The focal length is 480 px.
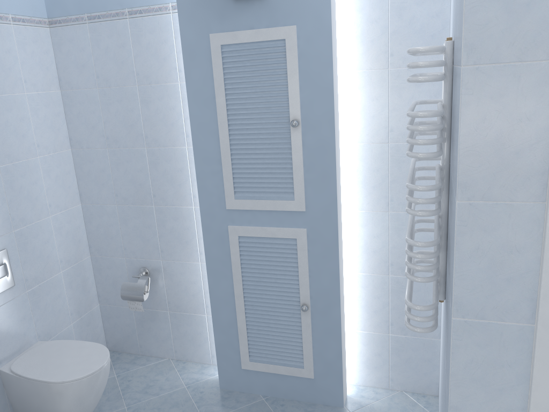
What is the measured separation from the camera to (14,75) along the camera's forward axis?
239cm

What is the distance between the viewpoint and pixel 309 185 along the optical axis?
2178 millimetres

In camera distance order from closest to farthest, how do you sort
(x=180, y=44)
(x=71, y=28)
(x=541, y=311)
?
(x=541, y=311) → (x=180, y=44) → (x=71, y=28)

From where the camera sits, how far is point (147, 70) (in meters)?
2.49

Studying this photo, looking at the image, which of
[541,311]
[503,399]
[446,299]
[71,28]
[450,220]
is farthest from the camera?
[71,28]

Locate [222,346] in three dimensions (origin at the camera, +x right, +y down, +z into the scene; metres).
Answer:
(-0.28, 0.77, 2.59)

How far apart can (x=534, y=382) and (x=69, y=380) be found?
1.91 m

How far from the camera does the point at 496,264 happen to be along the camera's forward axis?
1.23m

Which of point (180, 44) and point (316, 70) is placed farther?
point (180, 44)

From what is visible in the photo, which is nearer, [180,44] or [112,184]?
[180,44]

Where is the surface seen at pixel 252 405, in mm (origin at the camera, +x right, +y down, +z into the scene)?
(-118, 1055, 2517)

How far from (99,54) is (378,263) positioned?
72.1 inches

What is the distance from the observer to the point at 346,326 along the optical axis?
2.54 metres

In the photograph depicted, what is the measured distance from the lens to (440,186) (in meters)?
1.44

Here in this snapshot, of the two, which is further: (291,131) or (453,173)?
(291,131)

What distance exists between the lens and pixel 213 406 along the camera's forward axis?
2.53 meters

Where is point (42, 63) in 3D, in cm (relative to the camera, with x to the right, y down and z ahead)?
(-125, -77, 256)

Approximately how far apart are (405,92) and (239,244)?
1.06 meters

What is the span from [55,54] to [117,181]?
77 centimetres

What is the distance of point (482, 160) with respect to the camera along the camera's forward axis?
117 cm

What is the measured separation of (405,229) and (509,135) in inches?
47.0

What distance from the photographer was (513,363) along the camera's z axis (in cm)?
129

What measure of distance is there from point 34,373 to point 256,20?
1931 millimetres
